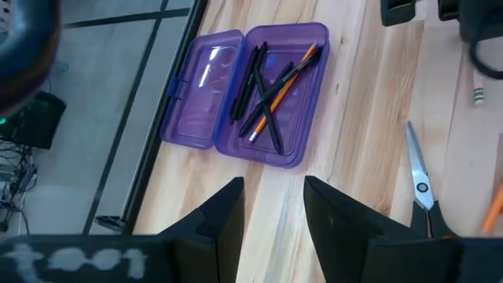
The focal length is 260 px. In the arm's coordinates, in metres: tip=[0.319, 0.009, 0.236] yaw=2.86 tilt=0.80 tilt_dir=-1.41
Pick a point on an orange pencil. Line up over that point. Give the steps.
Orange pencil: at (311, 49)
Where the gripper would land: (340, 220)
Error right in the image ≈ -0.011 m
Error up in the image ≈ 0.246 m
Image right, in the arm's axes = (cos(yaw), sin(yaw)) = (cos(2.86), sin(2.86)) = (-0.961, 0.278)
Image up, in the arm's axes = (-sin(yaw), cos(yaw)) = (-0.278, -0.961)
Move = error right × image right + error up × image up = -0.011 × (-0.961, 0.278) + 0.246 × (-0.278, -0.961) = (-0.058, -0.239) m
Target = tip + move = (0.319, 0.009) + (-0.058, -0.239) = (0.261, -0.230) m
Distance to move = √((-0.058)² + (-0.239)²) = 0.246 m
Lined up to begin with (within 0.02 m)? 0.246 ≥ 0.02, so no
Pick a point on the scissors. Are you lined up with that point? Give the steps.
Scissors: at (428, 225)
Where the gripper would land: (340, 220)
Error right in the image ≈ 0.092 m
Error up in the image ≈ -0.009 m
Image right, in the arm's axes = (cos(yaw), sin(yaw)) = (cos(2.86), sin(2.86)) = (-0.961, 0.278)
Image up, in the arm's axes = (-sin(yaw), cos(yaw)) = (-0.278, -0.961)
Move = error right × image right + error up × image up = 0.092 × (-0.961, 0.278) + (-0.009) × (-0.278, -0.961) = (-0.086, 0.034) m
Target = tip + move = (0.319, 0.009) + (-0.086, 0.034) = (0.233, 0.043) m
Distance to move = √((-0.086)² + 0.034²) = 0.092 m
Lined up (within 0.02 m)? 0.092 ≥ 0.02, so no
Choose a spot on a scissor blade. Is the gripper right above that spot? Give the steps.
Scissor blade: at (423, 192)
Where the gripper would land: (340, 220)
Error right in the image ≈ 0.093 m
Error up in the image ≈ 0.026 m
Image right, in the arm's axes = (cos(yaw), sin(yaw)) = (cos(2.86), sin(2.86)) = (-0.961, 0.278)
Image up, in the arm's axes = (-sin(yaw), cos(yaw)) = (-0.278, -0.961)
Move = error right × image right + error up × image up = 0.093 × (-0.961, 0.278) + 0.026 × (-0.278, -0.961) = (-0.097, 0.001) m
Target = tip + move = (0.319, 0.009) + (-0.097, 0.001) = (0.222, 0.010) m
Distance to move = √((-0.097)² + 0.001²) = 0.097 m
Lined up (within 0.02 m)? 0.097 ≥ 0.02, so no
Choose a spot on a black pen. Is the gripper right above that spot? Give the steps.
Black pen: at (271, 125)
Where the gripper would land: (340, 220)
Error right in the image ≈ -0.083 m
Error up in the image ≈ 0.138 m
Image right, in the arm's axes = (cos(yaw), sin(yaw)) = (cos(2.86), sin(2.86)) = (-0.961, 0.278)
Image up, in the arm's axes = (-sin(yaw), cos(yaw)) = (-0.278, -0.961)
Move = error right × image right + error up × image up = -0.083 × (-0.961, 0.278) + 0.138 × (-0.278, -0.961) = (0.041, -0.156) m
Target = tip + move = (0.319, 0.009) + (0.041, -0.156) = (0.360, -0.147) m
Distance to move = √(0.041² + (-0.156)²) = 0.161 m
Lined up (within 0.02 m)? 0.161 ≥ 0.02, so no
